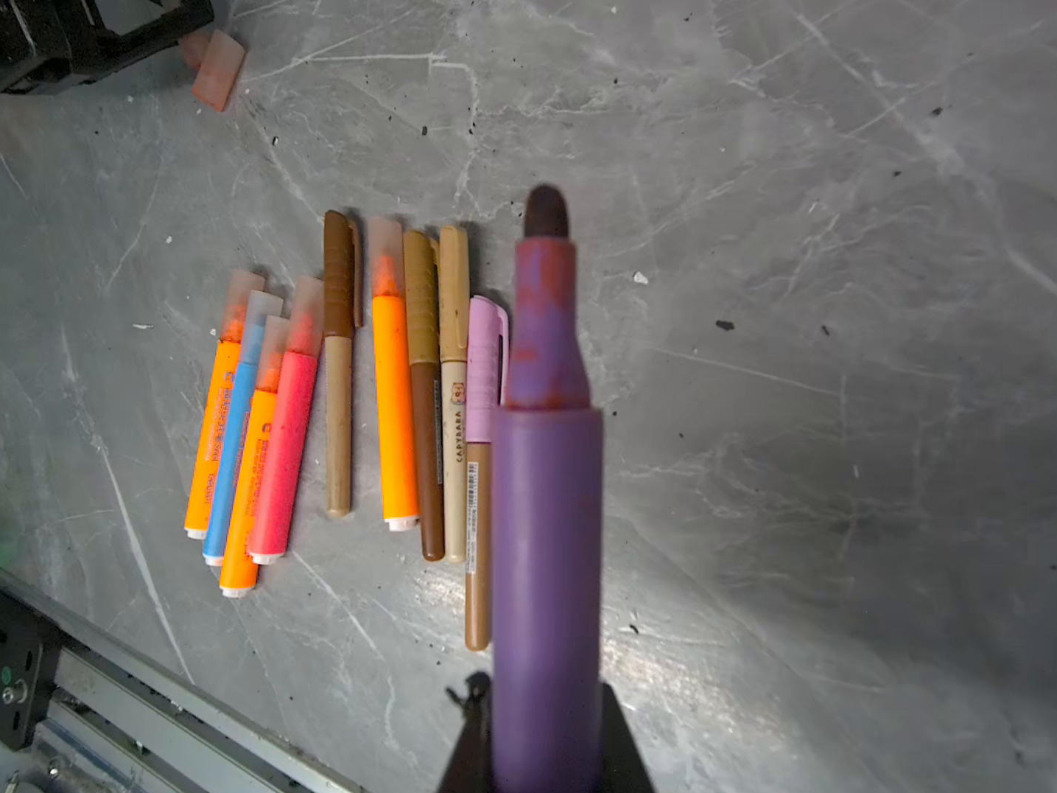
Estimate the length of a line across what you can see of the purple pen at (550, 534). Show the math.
True span: about 1.4 cm
Edges: (493, 534), (601, 535)
Span in the image = sqrt((601 - 493)^2 + (535 - 534)^2) = 108 px
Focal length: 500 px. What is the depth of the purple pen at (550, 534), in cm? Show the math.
Depth = focal length * true span / span in the image = 500 * 1.4 / 108 = 6.5 cm
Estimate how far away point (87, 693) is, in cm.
29.5
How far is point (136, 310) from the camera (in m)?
0.304
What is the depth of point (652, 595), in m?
0.187
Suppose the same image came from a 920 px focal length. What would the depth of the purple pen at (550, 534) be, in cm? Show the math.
Depth = focal length * true span / span in the image = 920 * 1.4 / 108 = 11.9 cm
